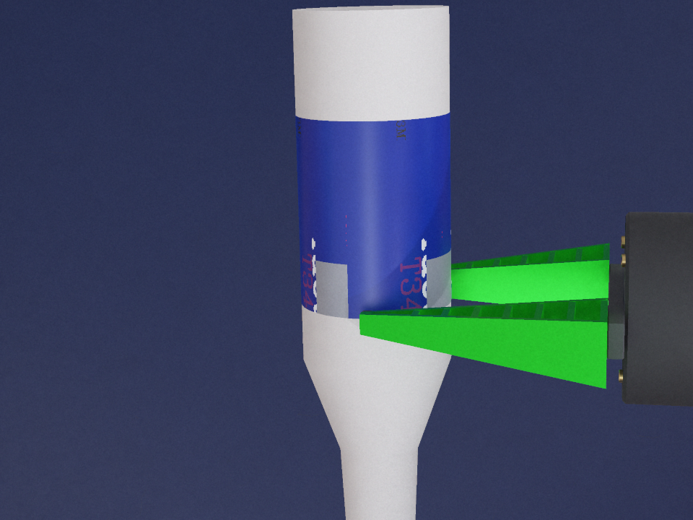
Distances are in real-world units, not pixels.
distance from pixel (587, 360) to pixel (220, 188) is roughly 112 centimeters
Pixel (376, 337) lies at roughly 49 centimeters from the camera.
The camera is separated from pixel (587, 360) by 45 centimeters.
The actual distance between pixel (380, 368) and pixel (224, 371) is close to 90 centimeters.
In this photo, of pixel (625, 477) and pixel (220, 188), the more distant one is pixel (220, 188).
